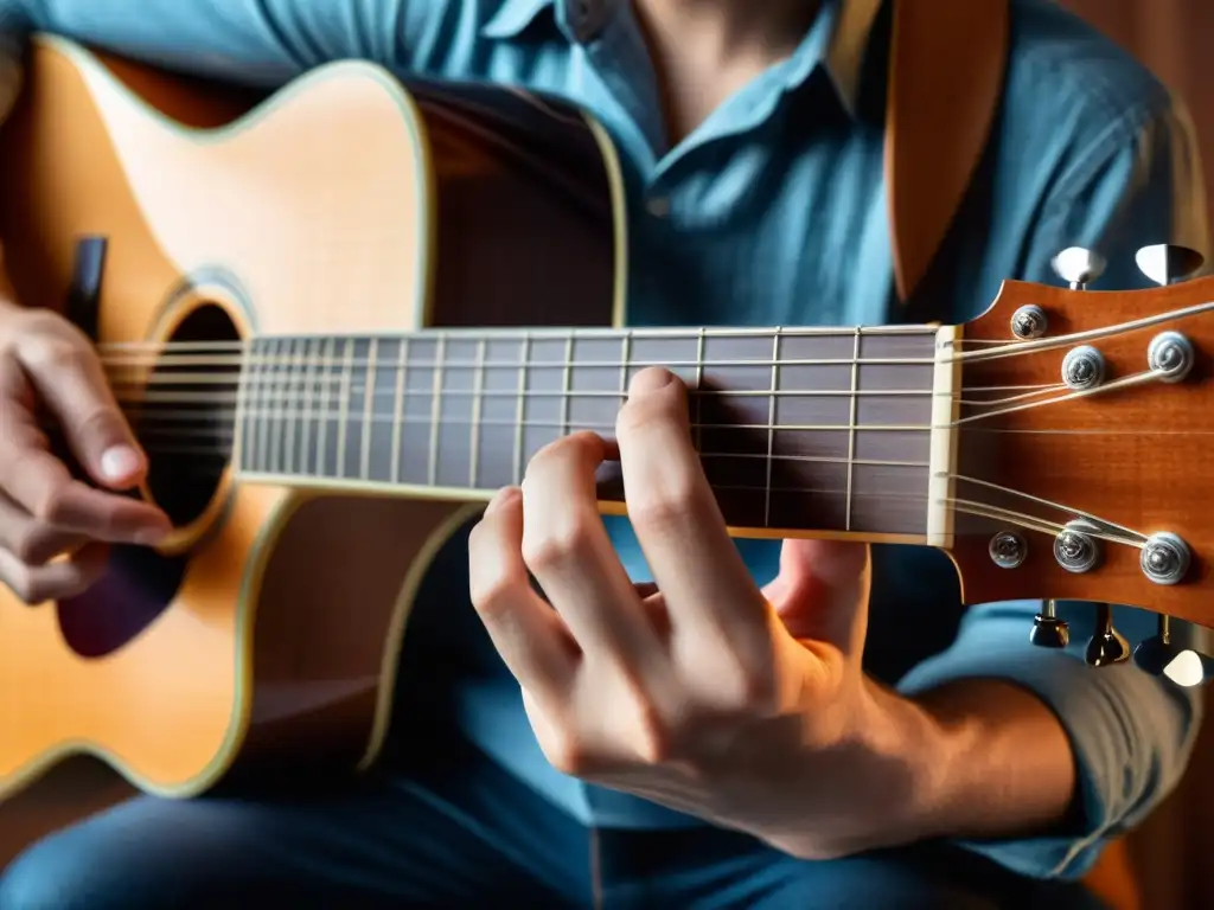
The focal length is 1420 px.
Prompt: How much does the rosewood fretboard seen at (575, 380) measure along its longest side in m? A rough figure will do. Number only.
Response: 0.43

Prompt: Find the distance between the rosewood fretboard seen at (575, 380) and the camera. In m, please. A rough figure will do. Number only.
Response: 0.89

